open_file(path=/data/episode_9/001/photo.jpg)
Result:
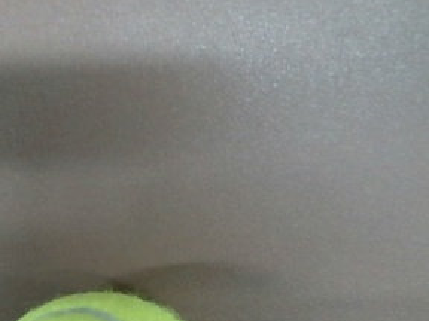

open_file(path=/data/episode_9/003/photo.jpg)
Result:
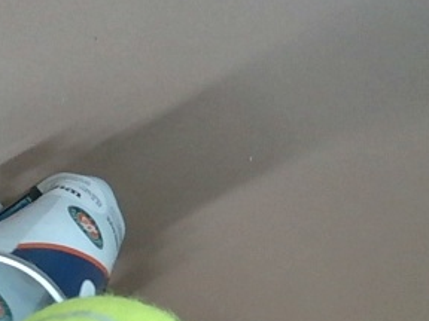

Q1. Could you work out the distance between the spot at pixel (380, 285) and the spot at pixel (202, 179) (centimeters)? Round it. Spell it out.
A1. Sixteen centimetres

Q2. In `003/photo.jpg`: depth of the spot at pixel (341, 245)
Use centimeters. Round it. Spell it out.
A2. Forty-five centimetres

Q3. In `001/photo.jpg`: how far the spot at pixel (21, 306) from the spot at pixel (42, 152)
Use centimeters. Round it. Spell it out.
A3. Five centimetres

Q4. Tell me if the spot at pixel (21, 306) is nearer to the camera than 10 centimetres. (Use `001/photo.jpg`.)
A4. Nope

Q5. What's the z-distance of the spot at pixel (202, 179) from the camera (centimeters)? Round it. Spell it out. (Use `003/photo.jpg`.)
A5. Forty-three centimetres

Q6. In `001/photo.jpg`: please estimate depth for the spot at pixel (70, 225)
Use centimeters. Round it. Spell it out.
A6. Sixteen centimetres

